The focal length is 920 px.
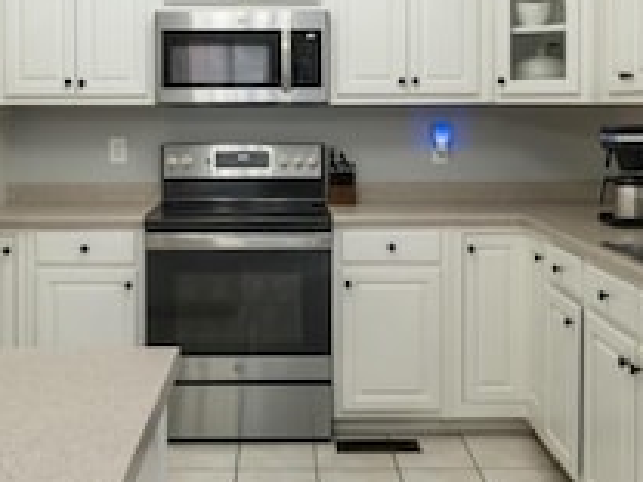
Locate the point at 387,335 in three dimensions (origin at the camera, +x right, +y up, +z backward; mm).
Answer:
(258, -360, -3730)

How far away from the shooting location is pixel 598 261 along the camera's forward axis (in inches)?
112

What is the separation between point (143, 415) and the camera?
122 cm

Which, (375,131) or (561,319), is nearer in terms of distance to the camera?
(561,319)

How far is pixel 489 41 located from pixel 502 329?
1169mm

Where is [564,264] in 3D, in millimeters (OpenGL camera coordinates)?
(832, -69, -3234)

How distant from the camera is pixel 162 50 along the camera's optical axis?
3714 mm

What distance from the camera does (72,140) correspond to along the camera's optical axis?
408 centimetres

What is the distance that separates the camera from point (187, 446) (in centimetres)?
371

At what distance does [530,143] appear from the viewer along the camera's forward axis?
13.7 feet

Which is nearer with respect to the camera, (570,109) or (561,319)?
(561,319)

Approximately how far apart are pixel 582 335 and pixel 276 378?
1236 mm

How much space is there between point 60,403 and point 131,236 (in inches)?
94.1

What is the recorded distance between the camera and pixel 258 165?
4010 mm

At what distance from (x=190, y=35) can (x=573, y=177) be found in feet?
6.03

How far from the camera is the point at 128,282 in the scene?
3.61 m

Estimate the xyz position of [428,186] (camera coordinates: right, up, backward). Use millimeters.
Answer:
(480, 256, -4192)

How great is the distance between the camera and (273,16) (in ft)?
12.2

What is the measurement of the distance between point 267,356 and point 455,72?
1404 mm

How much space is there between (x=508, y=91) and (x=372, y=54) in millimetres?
581
